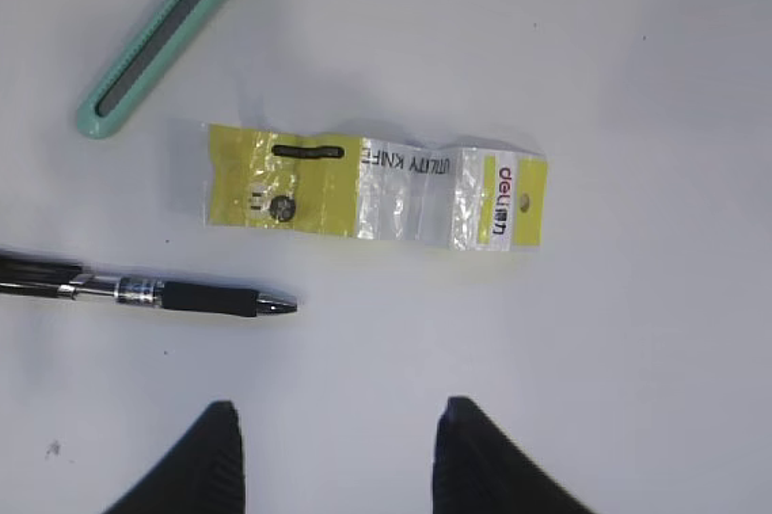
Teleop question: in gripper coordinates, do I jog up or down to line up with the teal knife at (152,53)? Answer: Shift up.
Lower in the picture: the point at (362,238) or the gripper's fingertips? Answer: The gripper's fingertips are lower in the picture.
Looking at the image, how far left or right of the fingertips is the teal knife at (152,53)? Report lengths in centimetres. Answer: My estimate is 6.7cm left.
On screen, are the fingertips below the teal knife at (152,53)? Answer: Yes.
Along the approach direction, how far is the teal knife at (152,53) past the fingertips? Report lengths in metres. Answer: About 0.176m.
